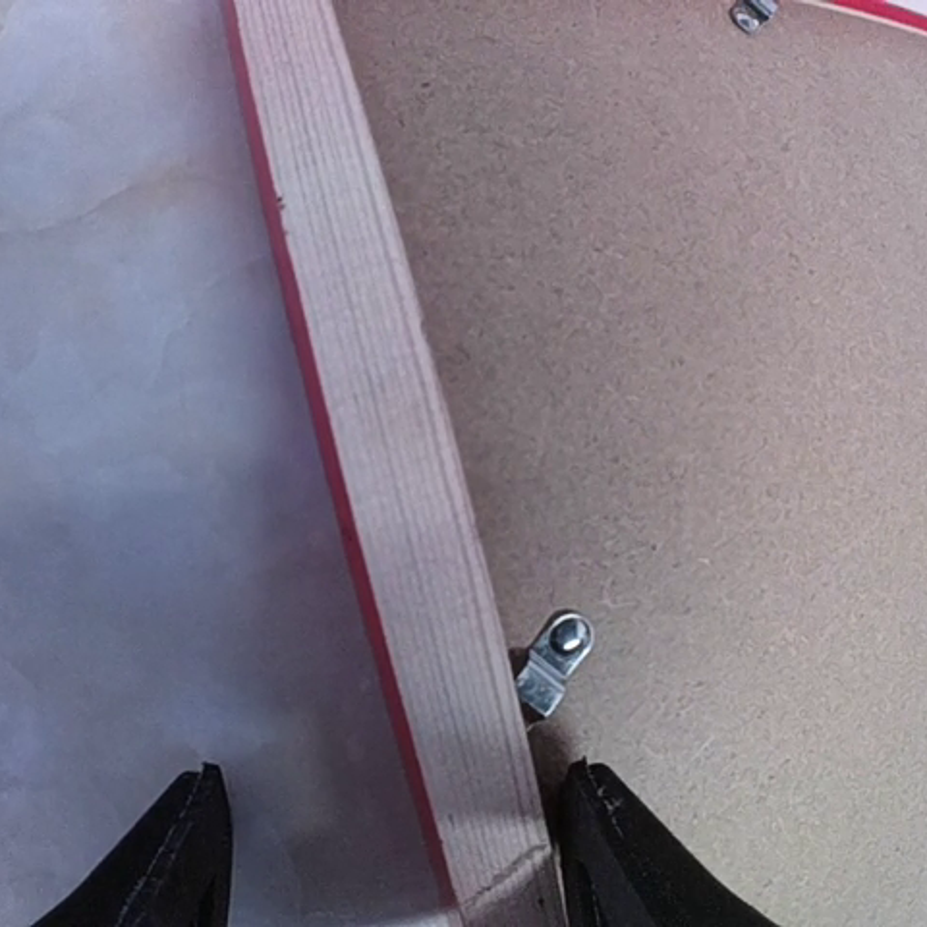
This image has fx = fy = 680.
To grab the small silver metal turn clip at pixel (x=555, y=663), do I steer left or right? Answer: right
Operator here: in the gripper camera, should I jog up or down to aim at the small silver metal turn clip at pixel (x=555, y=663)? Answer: up
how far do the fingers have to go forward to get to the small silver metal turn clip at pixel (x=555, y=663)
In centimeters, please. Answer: 1.6
